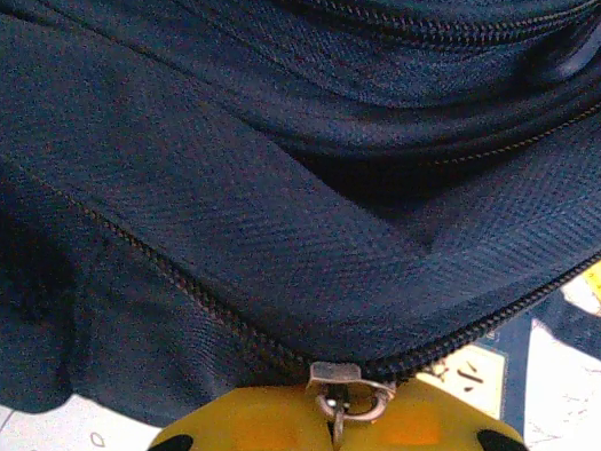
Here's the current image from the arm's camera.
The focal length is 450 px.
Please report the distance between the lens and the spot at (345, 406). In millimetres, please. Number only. 71
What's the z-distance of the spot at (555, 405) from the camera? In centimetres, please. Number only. 22.9
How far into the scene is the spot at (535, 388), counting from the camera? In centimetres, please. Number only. 22.8
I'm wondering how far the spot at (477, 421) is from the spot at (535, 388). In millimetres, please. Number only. 199
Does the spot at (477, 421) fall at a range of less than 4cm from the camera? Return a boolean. false
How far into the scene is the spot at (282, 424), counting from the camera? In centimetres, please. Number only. 7.1
